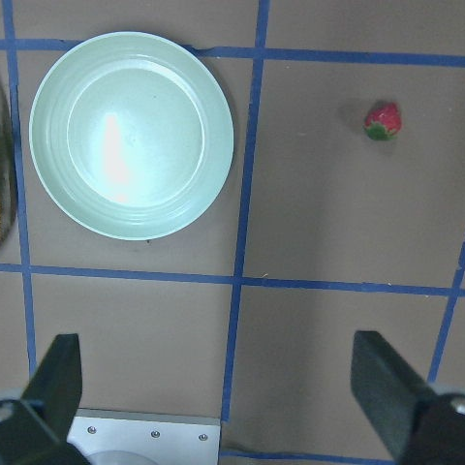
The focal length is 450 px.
TCP correction for the plate at pixel column 131, row 126 (m): left: 0.07, up: 0.08
TCP correction for the strawberry at pixel column 383, row 123 (m): right: 0.17, up: 0.08
camera range to the strawberry at pixel column 383, row 123 (m): 0.41
